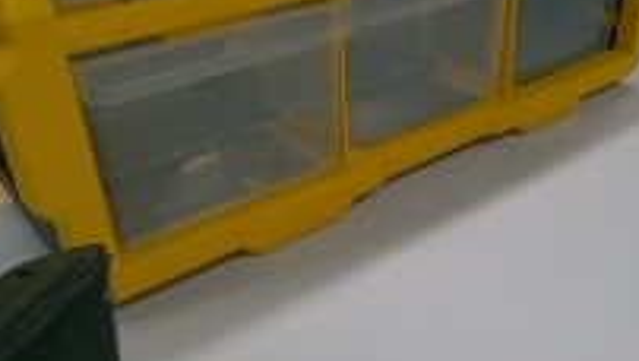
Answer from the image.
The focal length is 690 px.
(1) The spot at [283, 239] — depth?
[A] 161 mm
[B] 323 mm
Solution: B
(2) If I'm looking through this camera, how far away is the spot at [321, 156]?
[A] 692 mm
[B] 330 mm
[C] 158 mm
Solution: B
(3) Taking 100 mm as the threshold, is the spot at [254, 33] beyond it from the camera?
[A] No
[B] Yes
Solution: B
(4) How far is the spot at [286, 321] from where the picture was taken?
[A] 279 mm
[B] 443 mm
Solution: A
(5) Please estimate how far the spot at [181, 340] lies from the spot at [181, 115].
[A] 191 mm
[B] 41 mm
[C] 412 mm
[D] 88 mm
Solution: D
